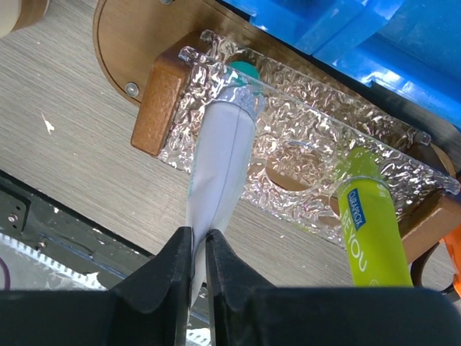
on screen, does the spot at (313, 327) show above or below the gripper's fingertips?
below

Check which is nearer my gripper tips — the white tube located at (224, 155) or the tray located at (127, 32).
the white tube

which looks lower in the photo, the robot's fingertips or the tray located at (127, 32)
the robot's fingertips

